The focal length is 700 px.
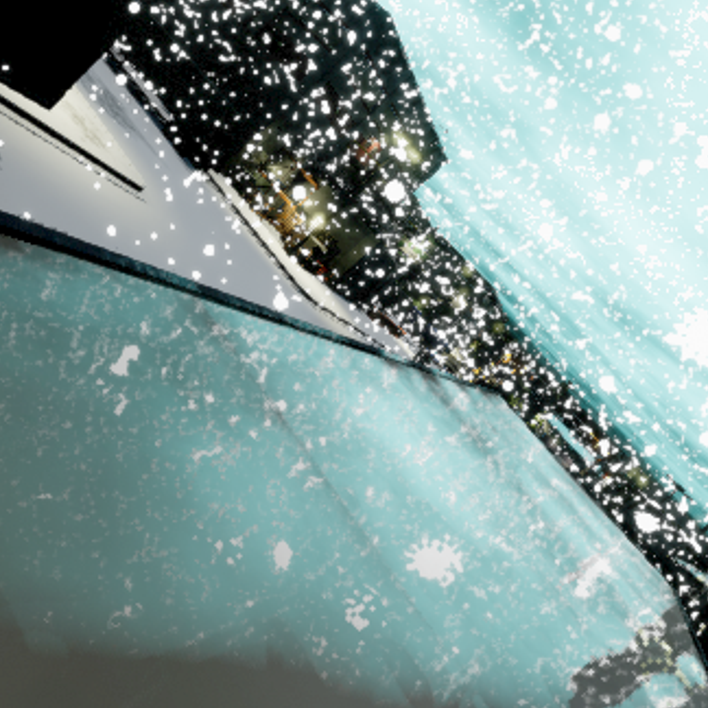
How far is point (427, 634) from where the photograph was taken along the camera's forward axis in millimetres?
1950

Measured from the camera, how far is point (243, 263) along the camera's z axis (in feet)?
93.3

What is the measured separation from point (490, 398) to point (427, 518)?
568cm

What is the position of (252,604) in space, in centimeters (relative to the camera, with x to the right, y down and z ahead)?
(-19, 44, 135)

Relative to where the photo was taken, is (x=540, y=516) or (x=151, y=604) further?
(x=540, y=516)

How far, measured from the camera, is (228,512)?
1.50m

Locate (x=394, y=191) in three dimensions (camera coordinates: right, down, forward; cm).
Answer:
(23, -97, 407)

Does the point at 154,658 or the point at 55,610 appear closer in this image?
the point at 55,610

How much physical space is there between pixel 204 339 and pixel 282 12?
1846 inches

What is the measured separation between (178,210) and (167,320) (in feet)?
78.3

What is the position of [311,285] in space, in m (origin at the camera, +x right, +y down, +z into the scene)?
(-2.62, -4.21, 41.27)

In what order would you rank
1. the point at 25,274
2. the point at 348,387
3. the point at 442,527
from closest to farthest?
the point at 25,274
the point at 442,527
the point at 348,387

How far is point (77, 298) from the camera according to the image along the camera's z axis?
1565 millimetres

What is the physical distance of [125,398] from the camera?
145 centimetres

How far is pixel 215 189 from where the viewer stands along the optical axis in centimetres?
3799

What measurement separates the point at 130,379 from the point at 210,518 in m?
0.35

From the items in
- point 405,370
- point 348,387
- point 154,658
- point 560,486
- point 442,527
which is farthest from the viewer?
point 560,486

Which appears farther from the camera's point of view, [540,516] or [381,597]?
[540,516]

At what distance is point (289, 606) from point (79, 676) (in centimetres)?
59

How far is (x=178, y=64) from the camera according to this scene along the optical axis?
36674mm

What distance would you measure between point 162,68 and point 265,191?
47.0 feet

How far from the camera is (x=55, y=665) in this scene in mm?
891

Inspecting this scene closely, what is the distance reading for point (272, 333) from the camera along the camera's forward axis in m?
2.74
